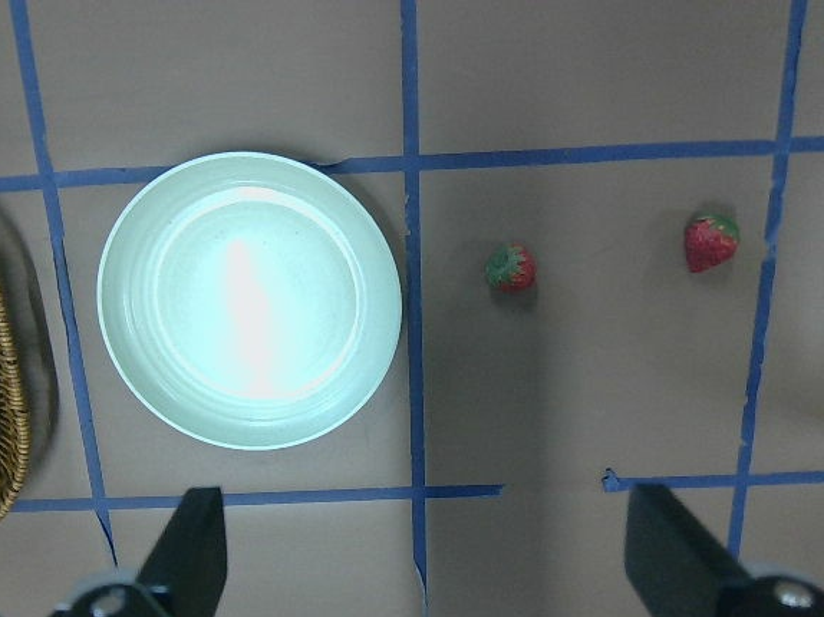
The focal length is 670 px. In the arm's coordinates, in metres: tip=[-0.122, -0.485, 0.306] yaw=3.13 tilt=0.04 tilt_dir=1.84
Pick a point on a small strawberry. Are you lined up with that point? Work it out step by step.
Small strawberry: pixel (711, 237)
Where the gripper would land: (398, 294)
Error right in the picture: about 0.197 m
Error up in the picture: about 0.033 m
Picture right, in the arm's axes = (cos(yaw), sin(yaw)) = (cos(3.13), sin(3.13)) = (-1.000, 0.012)
Picture up, in the arm's axes = (-sin(yaw), cos(yaw)) = (-0.012, -1.000)
Move = error right * picture right + error up * picture up = 0.197 * (-1.000, 0.012) + 0.033 * (-0.012, -1.000) = (-0.197, -0.031) m
New position = tip + move = (-0.122, -0.485) + (-0.197, -0.031) = (-0.319, -0.516) m
Length of the move = sqrt((-0.197)^2 + (-0.031)^2) = 0.199 m
Lined up (within 0.02 m)? 0.199 >= 0.02, so no
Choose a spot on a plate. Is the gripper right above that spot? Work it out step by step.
Plate: pixel (247, 280)
Where the gripper would land: (398, 294)
Error right in the picture: about -0.100 m
Error up in the picture: about 0.009 m
Picture right, in the arm's axes = (cos(yaw), sin(yaw)) = (cos(3.13), sin(3.13)) = (-1.000, 0.012)
Picture up, in the arm's axes = (-sin(yaw), cos(yaw)) = (-0.012, -1.000)
Move = error right * picture right + error up * picture up = -0.100 * (-1.000, 0.012) + 0.009 * (-0.012, -1.000) = (0.100, -0.010) m
New position = tip + move = (-0.122, -0.485) + (0.100, -0.010) = (-0.022, -0.495) m
Length of the move = sqrt(0.100^2 + (-0.010)^2) = 0.100 m
Lined up (within 0.02 m)? 0.100 >= 0.02, so no
